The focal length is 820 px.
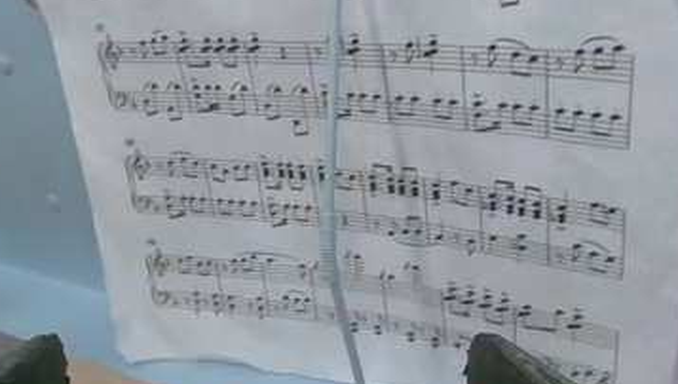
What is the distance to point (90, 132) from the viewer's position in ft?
0.976

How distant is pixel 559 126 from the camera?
221 mm

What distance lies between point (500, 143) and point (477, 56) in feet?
0.084

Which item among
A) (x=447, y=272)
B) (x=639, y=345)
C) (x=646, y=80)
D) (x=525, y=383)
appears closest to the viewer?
(x=525, y=383)

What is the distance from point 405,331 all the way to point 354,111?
0.262ft

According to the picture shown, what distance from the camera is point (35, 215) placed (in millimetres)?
359

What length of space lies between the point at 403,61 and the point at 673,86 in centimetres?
7.1

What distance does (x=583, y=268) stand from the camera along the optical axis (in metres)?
0.236

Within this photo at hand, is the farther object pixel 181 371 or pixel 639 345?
pixel 181 371

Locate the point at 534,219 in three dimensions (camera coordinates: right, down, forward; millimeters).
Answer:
(55, 8, 237)

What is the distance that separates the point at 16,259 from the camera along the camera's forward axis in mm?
384

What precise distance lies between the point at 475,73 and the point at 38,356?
143mm

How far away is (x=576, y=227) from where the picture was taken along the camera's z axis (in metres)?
0.231

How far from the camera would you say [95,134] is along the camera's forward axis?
29.7 centimetres

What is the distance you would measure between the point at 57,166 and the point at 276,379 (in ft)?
0.413

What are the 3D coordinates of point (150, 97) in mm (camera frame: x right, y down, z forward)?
(-65, -32, 281)

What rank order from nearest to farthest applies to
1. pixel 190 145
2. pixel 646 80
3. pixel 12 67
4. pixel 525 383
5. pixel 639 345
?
1. pixel 525 383
2. pixel 646 80
3. pixel 639 345
4. pixel 190 145
5. pixel 12 67

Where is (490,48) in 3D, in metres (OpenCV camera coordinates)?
(0.039, -0.037, 0.221)

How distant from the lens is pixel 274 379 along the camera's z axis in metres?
0.310

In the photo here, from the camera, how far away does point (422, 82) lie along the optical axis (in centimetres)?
23.5

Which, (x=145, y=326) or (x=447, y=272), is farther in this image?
(x=145, y=326)

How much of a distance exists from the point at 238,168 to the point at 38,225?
13.3cm

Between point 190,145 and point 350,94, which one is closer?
point 350,94
